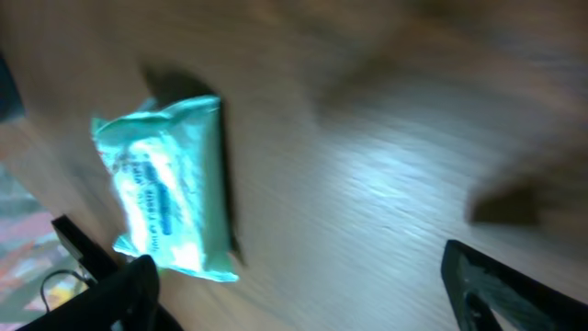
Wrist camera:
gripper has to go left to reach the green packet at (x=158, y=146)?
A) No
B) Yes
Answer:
B) Yes
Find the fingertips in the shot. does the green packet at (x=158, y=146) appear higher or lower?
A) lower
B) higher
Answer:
B) higher
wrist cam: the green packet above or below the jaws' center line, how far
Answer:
1.9 cm up
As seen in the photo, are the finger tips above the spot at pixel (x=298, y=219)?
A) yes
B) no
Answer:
B) no
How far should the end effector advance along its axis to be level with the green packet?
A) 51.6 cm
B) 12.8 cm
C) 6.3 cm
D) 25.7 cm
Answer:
C) 6.3 cm
